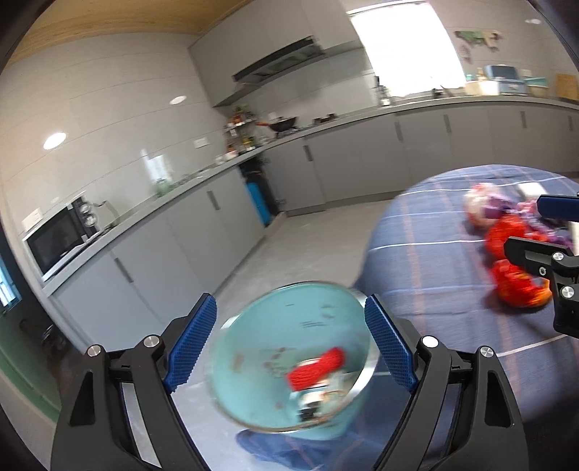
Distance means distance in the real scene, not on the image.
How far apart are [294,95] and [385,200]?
1490 millimetres

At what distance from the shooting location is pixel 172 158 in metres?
1.75

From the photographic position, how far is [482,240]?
229mm

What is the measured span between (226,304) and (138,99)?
1.94 m

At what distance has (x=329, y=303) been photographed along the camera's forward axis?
0.32 metres

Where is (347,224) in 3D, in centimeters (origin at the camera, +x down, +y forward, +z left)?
(-11.2, 172.8, -45.1)

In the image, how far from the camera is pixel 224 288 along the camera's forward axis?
1.52m

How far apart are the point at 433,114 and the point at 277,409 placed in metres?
1.93

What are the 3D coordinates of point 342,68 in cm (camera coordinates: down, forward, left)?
(-173.0, 175.2, -53.1)

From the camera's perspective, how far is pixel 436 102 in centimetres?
118.7

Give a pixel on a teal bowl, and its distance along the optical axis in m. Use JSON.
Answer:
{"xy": [290, 326], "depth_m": 0.359}

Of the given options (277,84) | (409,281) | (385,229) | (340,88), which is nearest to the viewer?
(409,281)

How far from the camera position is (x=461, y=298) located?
17.2cm

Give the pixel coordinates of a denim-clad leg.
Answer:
(275, 446)

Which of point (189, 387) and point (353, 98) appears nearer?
point (189, 387)

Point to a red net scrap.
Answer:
(315, 370)

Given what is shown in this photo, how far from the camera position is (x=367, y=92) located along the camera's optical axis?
180.8cm

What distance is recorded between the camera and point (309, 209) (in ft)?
7.16

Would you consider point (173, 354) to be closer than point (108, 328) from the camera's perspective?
Yes

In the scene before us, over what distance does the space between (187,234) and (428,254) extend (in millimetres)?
1283

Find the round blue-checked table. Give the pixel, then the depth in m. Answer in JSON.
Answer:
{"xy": [434, 272], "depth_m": 0.222}
